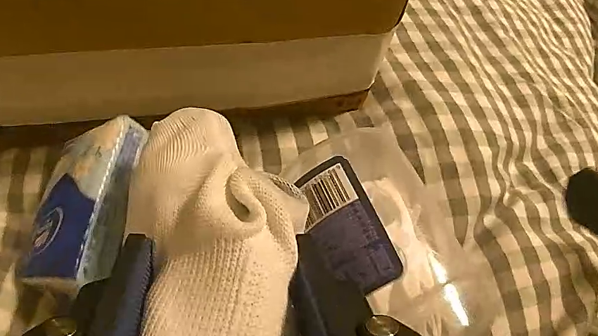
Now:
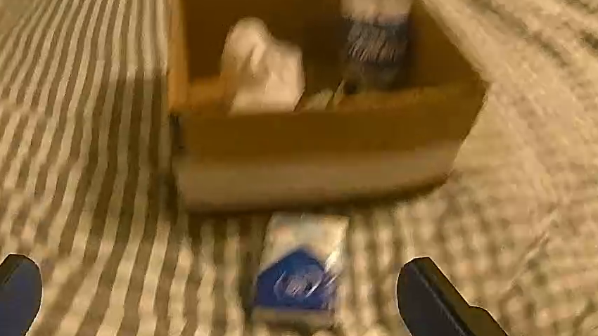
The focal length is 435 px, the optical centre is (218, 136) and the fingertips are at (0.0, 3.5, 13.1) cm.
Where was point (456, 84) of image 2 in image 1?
out of view
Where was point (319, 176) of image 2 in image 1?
[152, 79]
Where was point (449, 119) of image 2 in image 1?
out of view
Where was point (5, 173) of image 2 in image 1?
out of view
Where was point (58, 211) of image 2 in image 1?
out of view
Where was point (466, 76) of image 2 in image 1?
out of view
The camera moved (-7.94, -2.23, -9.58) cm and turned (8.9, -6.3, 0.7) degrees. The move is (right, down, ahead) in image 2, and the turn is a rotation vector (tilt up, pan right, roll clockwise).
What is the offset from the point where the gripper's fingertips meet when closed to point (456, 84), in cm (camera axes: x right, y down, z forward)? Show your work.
In image 1: out of view, so can't triangulate
Depth ≈ 28.9 cm
Right of the camera ≈ 17.9 cm
Down from the camera ≈ -3.9 cm
From the fingertips = (right, down, depth) - fingertips = (17.9, -3.9, 28.9) - (0.0, 3.5, 13.1) = (17.9, -7.4, 15.8) cm
Between the fingers? no
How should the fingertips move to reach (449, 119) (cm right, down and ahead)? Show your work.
In image 1: out of view, so can't triangulate
Depth ≈ 26.2 cm
Right of the camera ≈ 15.5 cm
Down from the camera ≈ -1.2 cm
From the fingertips = (right, down, depth) - fingertips = (15.5, -1.2, 26.2) - (0.0, 3.5, 13.1) = (15.5, -4.7, 13.1) cm
Between the fingers? no
